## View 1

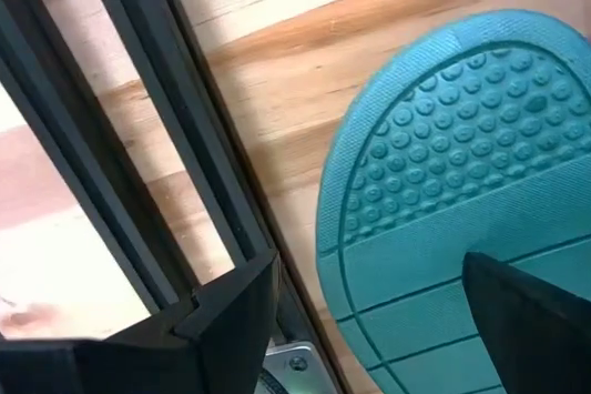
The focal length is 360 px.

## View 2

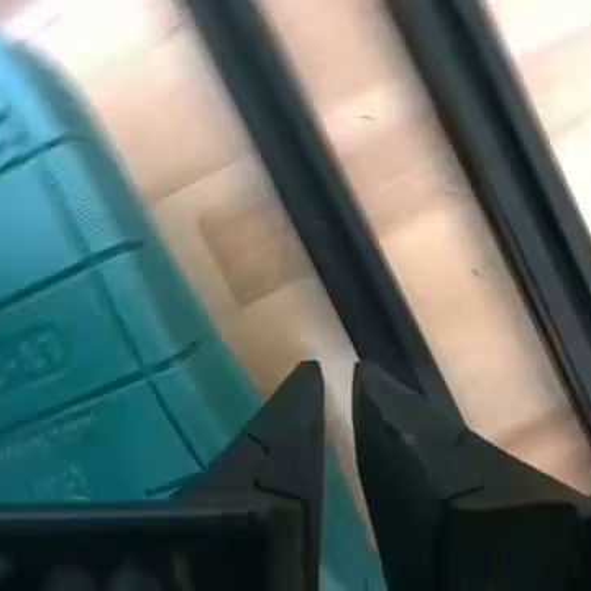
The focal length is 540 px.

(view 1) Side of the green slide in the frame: right.
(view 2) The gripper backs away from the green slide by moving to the right.
